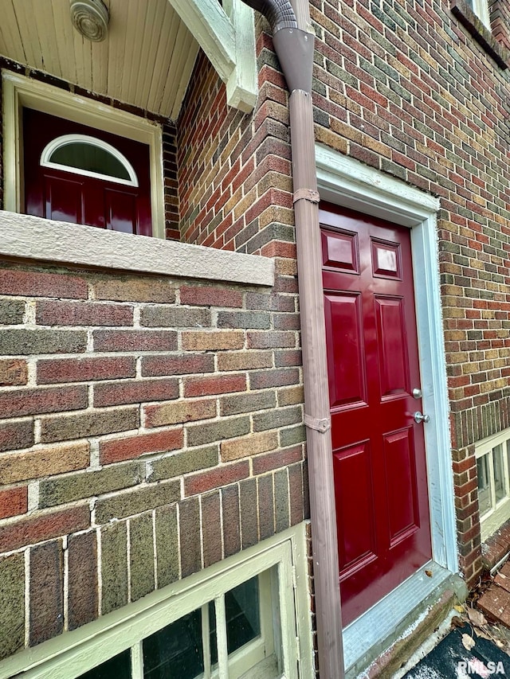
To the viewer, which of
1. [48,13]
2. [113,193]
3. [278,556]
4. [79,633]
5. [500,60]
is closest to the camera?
[79,633]

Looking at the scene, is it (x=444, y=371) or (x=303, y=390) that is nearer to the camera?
(x=303, y=390)

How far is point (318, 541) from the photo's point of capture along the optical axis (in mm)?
1211

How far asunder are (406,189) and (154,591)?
86.3 inches

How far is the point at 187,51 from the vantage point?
74.7 inches

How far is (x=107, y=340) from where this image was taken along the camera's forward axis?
3.01ft

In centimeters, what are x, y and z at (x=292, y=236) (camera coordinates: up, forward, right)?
(43, 129, 15)

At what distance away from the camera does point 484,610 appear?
1759mm

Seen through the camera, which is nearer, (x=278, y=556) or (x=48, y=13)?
(x=278, y=556)

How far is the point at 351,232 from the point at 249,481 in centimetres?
141

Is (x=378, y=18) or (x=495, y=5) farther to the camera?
(x=495, y=5)

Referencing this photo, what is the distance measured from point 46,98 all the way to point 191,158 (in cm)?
96

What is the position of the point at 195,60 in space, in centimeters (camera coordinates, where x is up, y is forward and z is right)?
(175, 195, -37)

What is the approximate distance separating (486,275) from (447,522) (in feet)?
5.64

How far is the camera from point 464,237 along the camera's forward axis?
212 centimetres

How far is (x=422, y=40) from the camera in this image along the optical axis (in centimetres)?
201

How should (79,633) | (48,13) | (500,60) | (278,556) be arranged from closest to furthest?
1. (79,633)
2. (278,556)
3. (48,13)
4. (500,60)

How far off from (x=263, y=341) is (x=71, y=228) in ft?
2.35

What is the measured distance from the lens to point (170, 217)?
2.32 m

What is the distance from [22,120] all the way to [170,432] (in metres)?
2.29

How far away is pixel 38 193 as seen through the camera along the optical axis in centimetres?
200

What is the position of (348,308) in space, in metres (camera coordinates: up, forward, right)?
(0.17, 1.71, 0.52)

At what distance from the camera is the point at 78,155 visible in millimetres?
2139
